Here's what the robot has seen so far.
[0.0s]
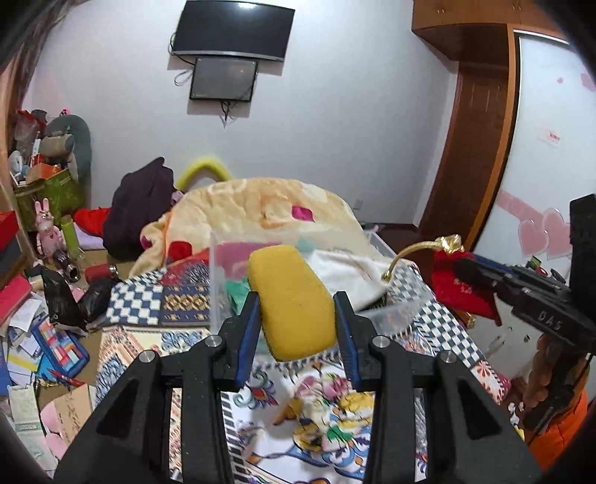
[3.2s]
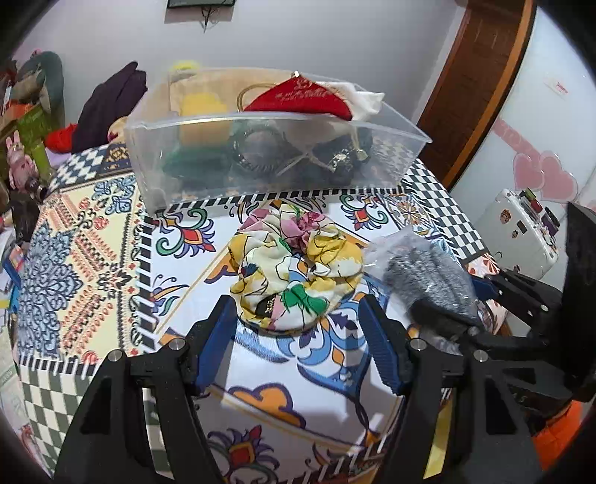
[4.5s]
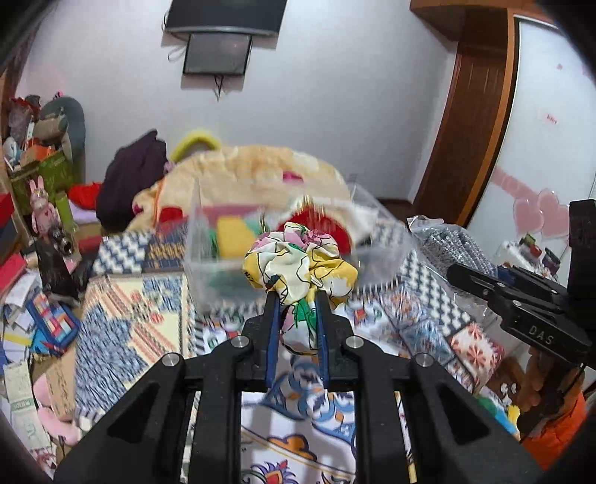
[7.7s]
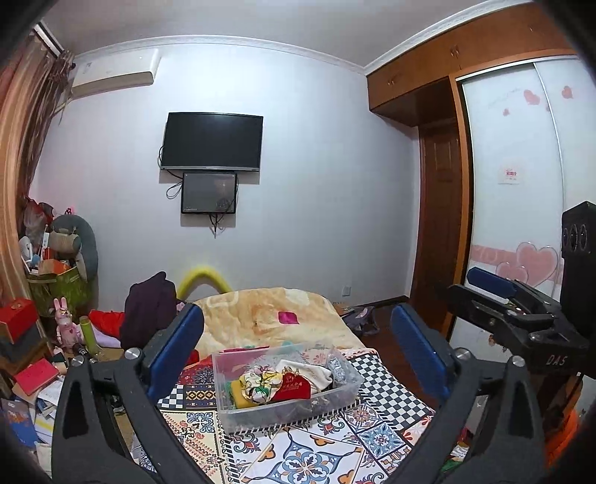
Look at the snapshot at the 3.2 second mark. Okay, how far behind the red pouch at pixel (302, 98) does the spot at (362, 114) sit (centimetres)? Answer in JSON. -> {"result_cm": 3.7}
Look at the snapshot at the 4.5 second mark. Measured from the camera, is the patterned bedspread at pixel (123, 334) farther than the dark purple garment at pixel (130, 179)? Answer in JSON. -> {"result": false}
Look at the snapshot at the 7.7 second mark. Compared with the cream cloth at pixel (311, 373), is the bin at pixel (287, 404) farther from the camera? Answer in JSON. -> {"result": false}
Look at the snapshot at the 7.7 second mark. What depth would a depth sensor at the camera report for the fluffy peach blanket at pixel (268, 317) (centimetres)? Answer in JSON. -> {"result_cm": 91.8}
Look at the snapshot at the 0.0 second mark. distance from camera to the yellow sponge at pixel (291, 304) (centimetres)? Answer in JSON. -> {"result_cm": 10.7}
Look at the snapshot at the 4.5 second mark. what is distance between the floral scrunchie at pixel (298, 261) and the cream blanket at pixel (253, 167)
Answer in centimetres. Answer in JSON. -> {"result_cm": 72.7}
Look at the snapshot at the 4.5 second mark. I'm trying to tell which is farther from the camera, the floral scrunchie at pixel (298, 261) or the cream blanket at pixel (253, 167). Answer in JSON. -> {"result": "cream blanket"}
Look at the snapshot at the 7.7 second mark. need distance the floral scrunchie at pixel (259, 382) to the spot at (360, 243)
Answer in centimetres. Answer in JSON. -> {"result_cm": 190.5}
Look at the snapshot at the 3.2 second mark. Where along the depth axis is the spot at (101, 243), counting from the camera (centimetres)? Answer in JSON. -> {"result_cm": 12.6}
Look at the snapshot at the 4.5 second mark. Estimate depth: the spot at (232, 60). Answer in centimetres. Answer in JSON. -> {"result_cm": 103.4}
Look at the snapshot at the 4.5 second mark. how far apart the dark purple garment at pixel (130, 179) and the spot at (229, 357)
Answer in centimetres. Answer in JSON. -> {"result_cm": 82.5}
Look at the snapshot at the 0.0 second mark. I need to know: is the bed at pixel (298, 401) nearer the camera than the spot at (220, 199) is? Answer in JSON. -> {"result": true}
